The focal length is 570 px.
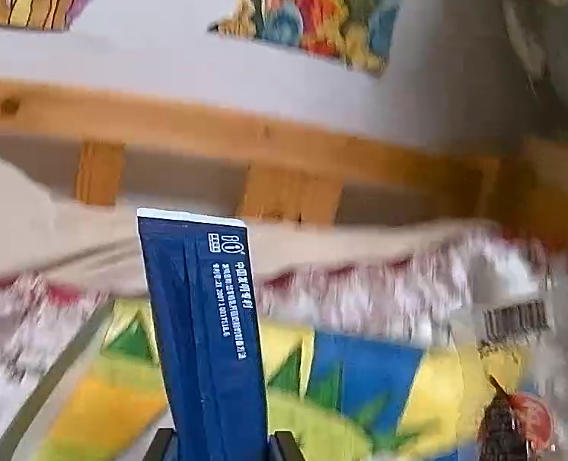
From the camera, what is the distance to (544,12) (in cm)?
57.6

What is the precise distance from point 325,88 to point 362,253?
23.2cm

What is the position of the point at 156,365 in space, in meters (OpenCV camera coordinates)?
(-0.098, 0.104, 0.421)

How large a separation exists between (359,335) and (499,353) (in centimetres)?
12.4

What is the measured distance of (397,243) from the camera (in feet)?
2.044

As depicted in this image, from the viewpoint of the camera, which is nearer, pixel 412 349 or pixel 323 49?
pixel 412 349

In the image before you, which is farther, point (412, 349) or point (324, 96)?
point (324, 96)

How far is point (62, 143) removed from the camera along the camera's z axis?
22.21 inches

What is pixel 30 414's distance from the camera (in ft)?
1.007

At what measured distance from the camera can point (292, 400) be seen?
1.344 feet

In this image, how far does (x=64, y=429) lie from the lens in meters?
0.332

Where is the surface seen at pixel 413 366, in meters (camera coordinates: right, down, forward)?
(0.109, 0.111, 0.454)

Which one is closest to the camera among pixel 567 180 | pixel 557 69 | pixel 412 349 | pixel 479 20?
pixel 412 349

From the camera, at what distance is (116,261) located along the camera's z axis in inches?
19.60

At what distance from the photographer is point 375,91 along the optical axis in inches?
28.49

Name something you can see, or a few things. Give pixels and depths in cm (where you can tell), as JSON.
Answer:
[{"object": "barcode", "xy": [515, 320]}, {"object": "wooden rail", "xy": [144, 123], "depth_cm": 58.6}, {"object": "dark blue snack packet", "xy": [205, 344]}]

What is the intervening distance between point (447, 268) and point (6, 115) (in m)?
0.487

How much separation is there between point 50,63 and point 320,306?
0.406m
